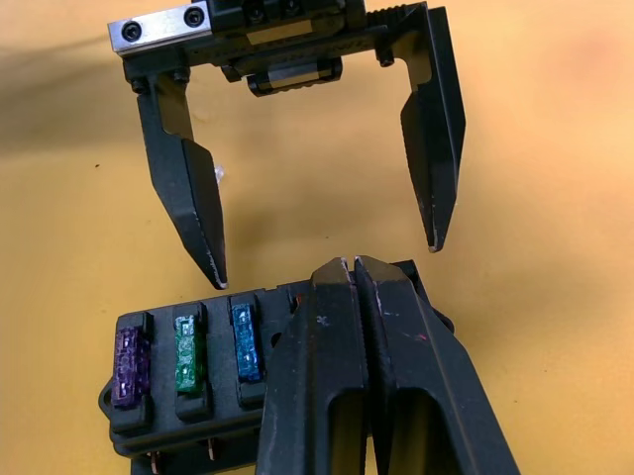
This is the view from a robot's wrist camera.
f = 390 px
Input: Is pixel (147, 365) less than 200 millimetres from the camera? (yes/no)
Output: yes
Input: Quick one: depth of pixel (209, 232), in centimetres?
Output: Maybe 12.7 centimetres.
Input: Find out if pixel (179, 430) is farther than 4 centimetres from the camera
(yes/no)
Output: yes
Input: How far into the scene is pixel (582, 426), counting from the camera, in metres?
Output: Around 0.117 metres.
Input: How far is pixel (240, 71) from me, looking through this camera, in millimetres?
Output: The camera is 143 millimetres from pixel (240, 71).
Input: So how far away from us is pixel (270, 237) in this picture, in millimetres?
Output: It's 158 millimetres away.
